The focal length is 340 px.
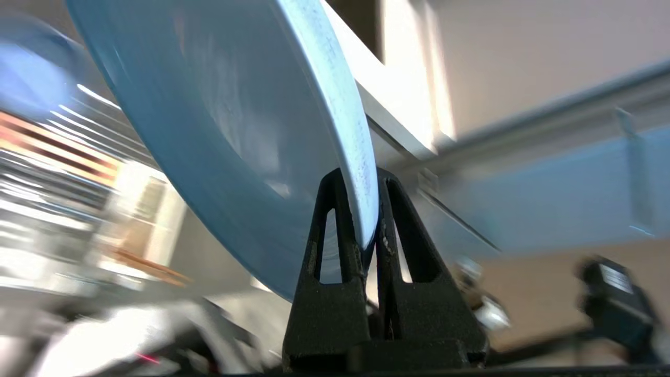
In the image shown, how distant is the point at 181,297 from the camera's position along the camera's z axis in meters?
0.540

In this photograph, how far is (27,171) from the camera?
45.3cm

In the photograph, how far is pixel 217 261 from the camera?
0.523m
